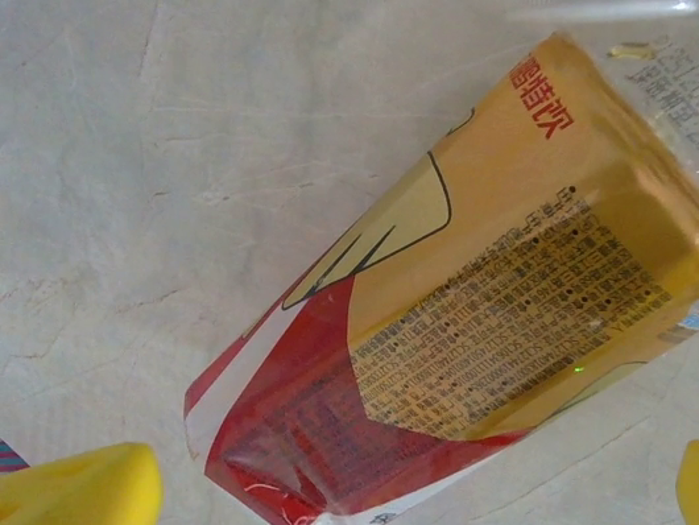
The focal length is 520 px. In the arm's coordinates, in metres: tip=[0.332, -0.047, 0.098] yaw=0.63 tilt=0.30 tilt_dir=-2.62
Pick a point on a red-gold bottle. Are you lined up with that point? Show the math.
Red-gold bottle: at (501, 338)
Where the gripper would land: (442, 411)
Error right in the image ~ 0.012 m
Error up in the image ~ 0.020 m
Image right, in the arm's axes = (cos(yaw), sin(yaw)) = (cos(0.63), sin(0.63)) = (0.808, 0.589)
Image up, in the arm's axes = (-sin(yaw), cos(yaw)) = (-0.589, 0.808)
Move = error right * image right + error up * image up = 0.012 * (0.808, 0.589) + 0.020 * (-0.589, 0.808) = (-0.002, 0.023) m
Goal = tip + move = (0.332, -0.047) + (-0.002, 0.023) = (0.330, -0.024) m
Distance to move = sqrt((-0.002)**2 + 0.023**2) = 0.023 m
Lined up (within 0.02 m)? 0.023 >= 0.02, so no
